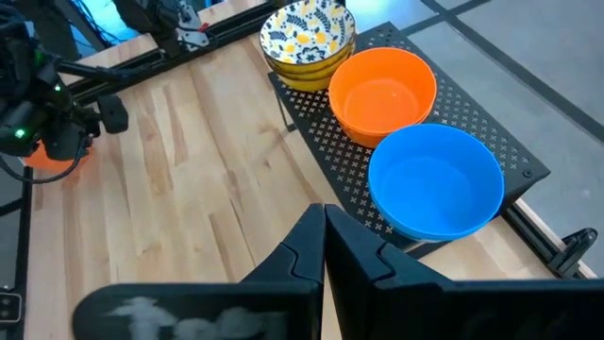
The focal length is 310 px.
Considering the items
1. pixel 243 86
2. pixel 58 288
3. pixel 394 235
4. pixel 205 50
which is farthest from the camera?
pixel 205 50

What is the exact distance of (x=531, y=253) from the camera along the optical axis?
41.5 cm

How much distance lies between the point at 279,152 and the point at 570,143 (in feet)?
5.061

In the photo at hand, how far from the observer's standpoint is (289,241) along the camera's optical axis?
75mm

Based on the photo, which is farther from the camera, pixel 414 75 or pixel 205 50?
pixel 205 50

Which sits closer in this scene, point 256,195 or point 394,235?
point 394,235

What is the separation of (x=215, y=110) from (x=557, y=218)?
4.613ft

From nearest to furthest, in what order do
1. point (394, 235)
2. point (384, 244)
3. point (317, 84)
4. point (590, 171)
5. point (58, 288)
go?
point (384, 244)
point (394, 235)
point (317, 84)
point (58, 288)
point (590, 171)

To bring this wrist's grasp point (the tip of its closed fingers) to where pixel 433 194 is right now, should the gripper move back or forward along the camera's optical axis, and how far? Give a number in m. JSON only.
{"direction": "forward", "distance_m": 0.210}

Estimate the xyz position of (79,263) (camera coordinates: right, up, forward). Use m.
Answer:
(-0.369, -0.157, 0.508)

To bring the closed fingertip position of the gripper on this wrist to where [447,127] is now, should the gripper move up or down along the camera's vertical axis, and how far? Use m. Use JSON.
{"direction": "up", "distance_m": 0.060}

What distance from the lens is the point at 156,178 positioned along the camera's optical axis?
0.573 m

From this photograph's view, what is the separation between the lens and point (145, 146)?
618 millimetres

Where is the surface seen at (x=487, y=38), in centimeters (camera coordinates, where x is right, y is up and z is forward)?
(111.8, 78.0, 181.6)

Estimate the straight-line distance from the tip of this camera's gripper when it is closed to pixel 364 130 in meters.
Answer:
0.239

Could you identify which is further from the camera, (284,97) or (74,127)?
(74,127)

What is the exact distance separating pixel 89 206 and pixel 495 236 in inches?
26.87

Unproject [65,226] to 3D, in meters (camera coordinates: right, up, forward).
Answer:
(-0.425, -0.104, 0.550)

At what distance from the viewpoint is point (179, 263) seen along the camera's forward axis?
19.05 inches

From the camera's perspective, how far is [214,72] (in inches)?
27.55

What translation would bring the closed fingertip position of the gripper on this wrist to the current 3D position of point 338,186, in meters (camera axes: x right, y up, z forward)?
(0.034, -0.002, 0.251)

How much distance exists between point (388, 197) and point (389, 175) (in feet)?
0.082

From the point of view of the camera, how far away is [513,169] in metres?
0.338

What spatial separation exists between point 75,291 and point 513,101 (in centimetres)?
189.4

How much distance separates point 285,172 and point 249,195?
7.3 centimetres

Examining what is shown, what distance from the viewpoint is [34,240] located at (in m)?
0.543

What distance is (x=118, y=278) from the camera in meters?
0.486
